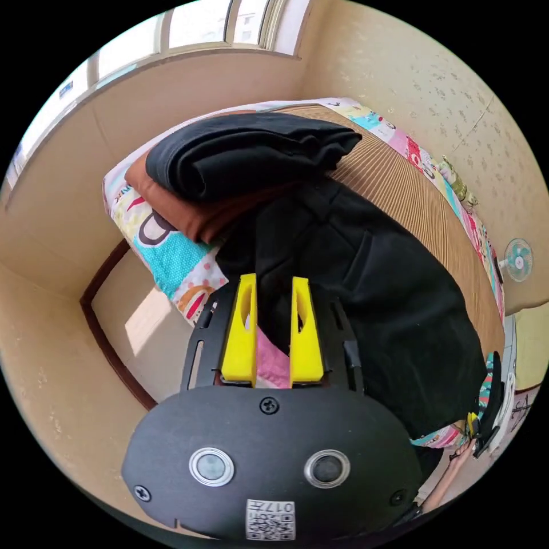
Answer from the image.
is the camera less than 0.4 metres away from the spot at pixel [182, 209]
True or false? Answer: True.
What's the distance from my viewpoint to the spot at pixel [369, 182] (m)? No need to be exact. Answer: 0.37 metres.
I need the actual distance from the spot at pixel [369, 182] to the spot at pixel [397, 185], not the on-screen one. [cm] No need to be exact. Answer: 16 centimetres.
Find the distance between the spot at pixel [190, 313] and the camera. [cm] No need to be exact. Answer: 21 centimetres.
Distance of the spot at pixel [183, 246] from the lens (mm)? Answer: 215 millimetres.
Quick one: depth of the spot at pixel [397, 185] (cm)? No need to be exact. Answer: 40 centimetres.
